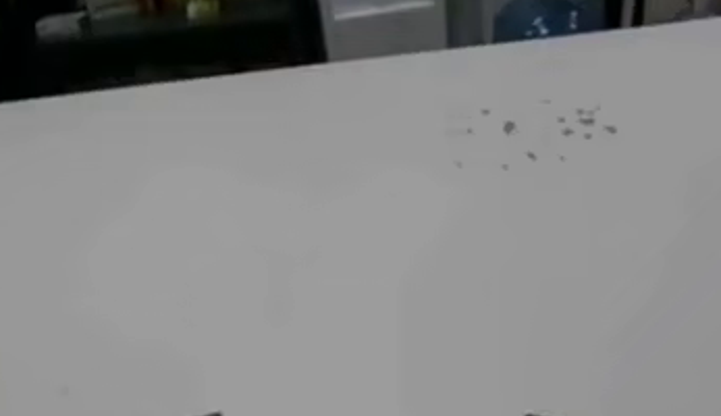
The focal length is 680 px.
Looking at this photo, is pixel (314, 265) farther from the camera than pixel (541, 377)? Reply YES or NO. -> YES.
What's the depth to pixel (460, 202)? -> 44.0 cm.
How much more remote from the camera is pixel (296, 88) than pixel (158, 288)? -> 20.0 cm.
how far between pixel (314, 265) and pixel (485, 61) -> 28.4 cm.
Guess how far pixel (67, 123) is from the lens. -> 61.7 cm.
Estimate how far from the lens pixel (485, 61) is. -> 60.1 cm.
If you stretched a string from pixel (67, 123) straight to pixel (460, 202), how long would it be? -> 38.1 cm.
